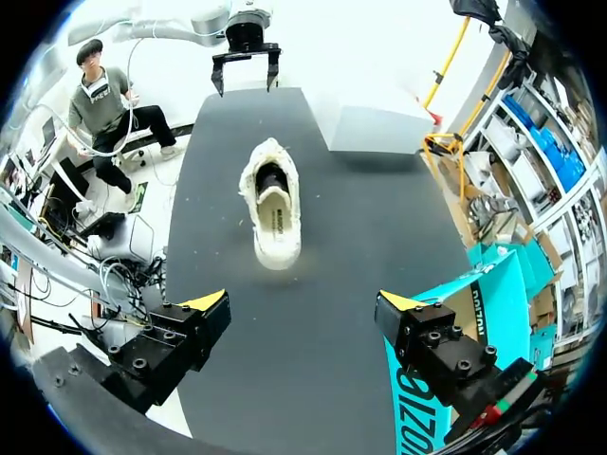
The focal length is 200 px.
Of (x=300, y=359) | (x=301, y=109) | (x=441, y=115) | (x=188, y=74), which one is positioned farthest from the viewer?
(x=441, y=115)

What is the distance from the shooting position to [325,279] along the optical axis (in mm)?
332

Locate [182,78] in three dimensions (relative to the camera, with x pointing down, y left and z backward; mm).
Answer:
(-1167, 968, -1032)

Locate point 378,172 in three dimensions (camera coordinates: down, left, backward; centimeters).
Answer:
(-13.4, -18.6, -46.7)

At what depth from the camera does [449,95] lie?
1328 mm

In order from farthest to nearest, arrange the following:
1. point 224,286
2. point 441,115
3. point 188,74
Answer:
1. point 441,115
2. point 188,74
3. point 224,286

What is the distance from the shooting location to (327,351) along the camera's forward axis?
0.903ft

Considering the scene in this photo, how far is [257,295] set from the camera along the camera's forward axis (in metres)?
0.306

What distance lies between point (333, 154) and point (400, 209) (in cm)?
21.0

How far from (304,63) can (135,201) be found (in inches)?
66.07

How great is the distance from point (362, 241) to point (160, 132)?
5.312 feet

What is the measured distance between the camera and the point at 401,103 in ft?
1.348

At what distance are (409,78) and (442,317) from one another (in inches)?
77.98

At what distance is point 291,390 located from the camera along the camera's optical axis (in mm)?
238

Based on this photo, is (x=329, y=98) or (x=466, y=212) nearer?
(x=329, y=98)

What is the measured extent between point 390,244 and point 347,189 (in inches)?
5.89

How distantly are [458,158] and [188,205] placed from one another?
243.7 cm

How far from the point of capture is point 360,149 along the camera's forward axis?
48.9 cm

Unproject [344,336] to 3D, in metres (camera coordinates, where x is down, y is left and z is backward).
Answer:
(0.184, -0.066, -0.289)

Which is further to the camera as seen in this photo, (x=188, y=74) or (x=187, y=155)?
(x=188, y=74)

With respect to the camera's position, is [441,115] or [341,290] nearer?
[341,290]

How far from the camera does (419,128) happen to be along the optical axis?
16.97 inches

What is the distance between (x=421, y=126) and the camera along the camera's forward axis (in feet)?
1.394
